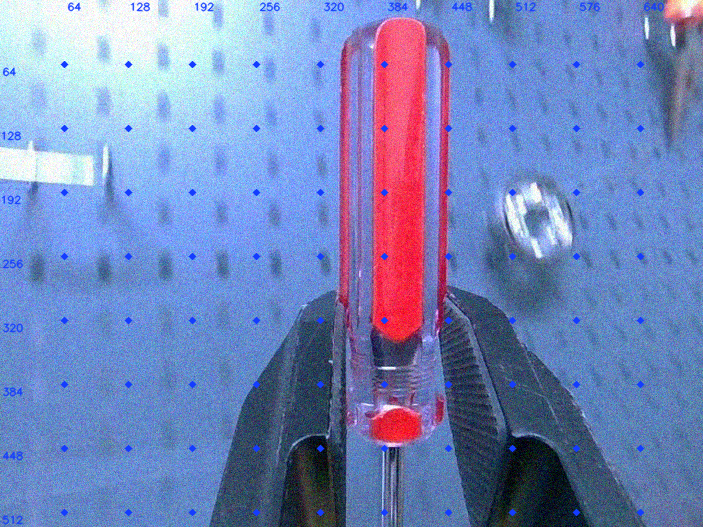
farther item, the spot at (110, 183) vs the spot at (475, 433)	The spot at (110, 183).
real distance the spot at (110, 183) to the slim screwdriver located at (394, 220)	16 centimeters.
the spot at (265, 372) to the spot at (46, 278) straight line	16 centimeters.
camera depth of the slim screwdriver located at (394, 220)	9 centimeters.
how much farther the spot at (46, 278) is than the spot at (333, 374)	11 centimeters.
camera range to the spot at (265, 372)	7 centimeters.
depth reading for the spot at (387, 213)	9 centimeters.
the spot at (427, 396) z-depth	9 centimeters.
